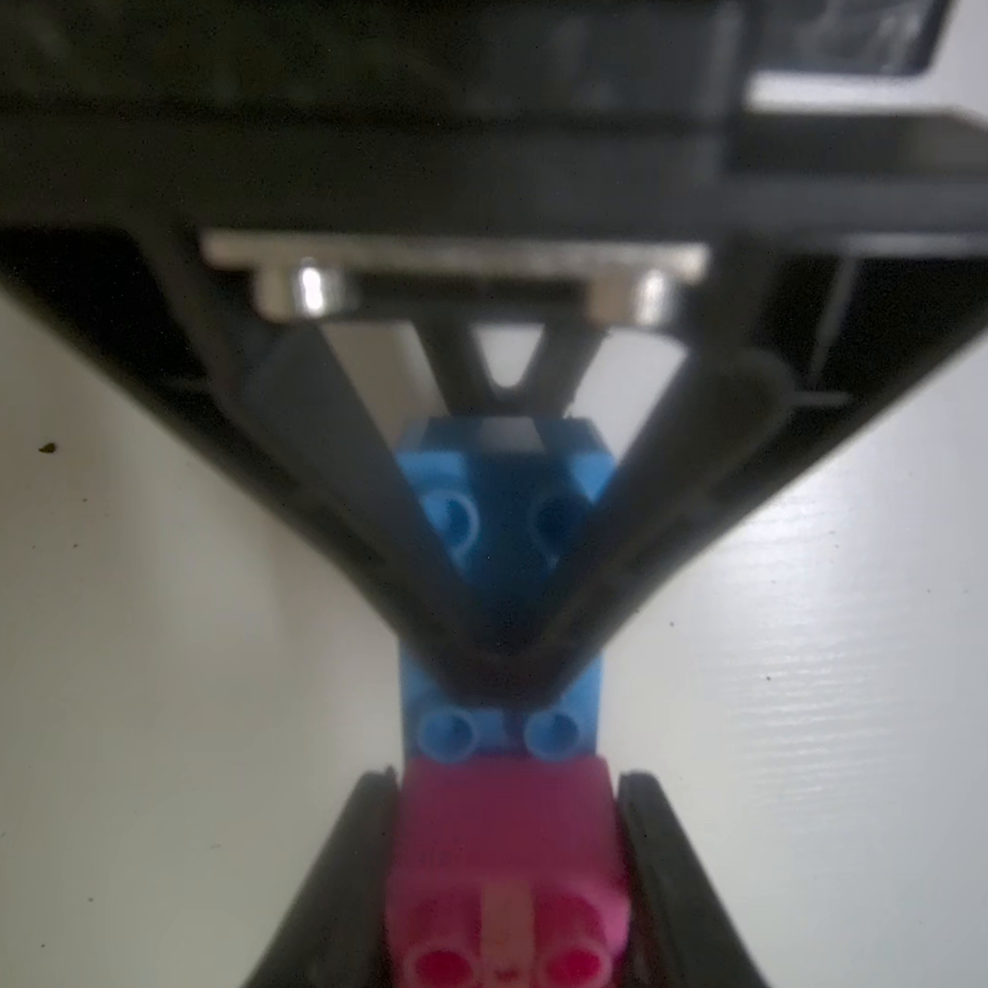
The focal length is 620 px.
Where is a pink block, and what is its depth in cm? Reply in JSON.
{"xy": [507, 884], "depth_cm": 7.3}
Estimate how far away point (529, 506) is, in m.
0.082
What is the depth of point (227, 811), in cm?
19.1
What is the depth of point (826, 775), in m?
0.196
